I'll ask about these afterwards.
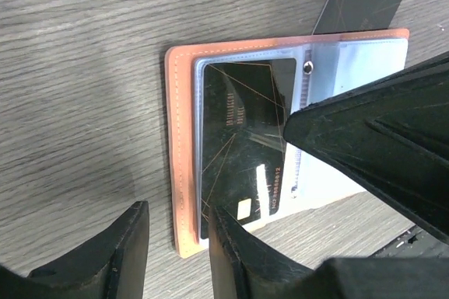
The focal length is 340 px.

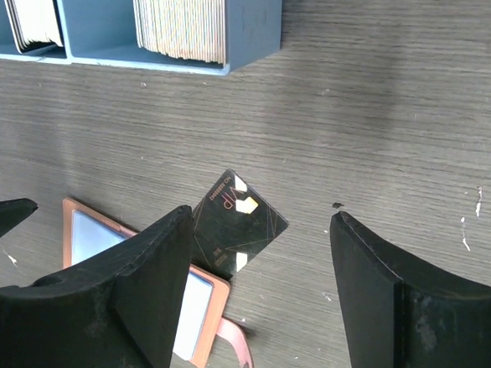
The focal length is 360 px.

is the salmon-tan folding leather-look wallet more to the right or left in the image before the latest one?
right
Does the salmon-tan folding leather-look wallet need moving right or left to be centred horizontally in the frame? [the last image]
right
